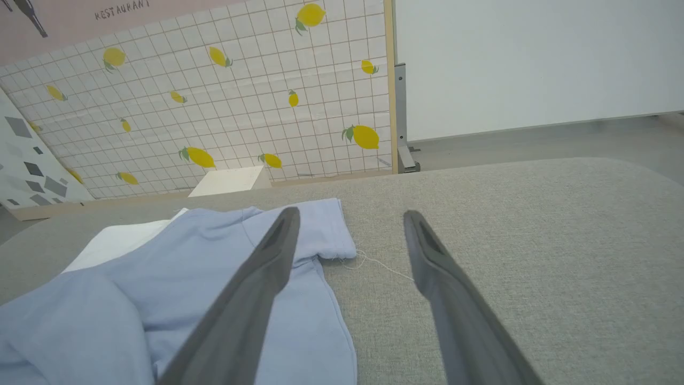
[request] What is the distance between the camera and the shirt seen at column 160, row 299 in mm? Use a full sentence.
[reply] By my estimate, the shirt seen at column 160, row 299 is 244 mm from the camera.
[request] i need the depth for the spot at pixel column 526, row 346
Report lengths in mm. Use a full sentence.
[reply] The spot at pixel column 526, row 346 lies at roughly 177 mm from the camera.
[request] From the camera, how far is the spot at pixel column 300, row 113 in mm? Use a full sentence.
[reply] In this image, the depth of the spot at pixel column 300, row 113 is roughly 763 mm.
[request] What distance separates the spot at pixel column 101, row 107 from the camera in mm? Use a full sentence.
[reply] In this image, the depth of the spot at pixel column 101, row 107 is roughly 781 mm.
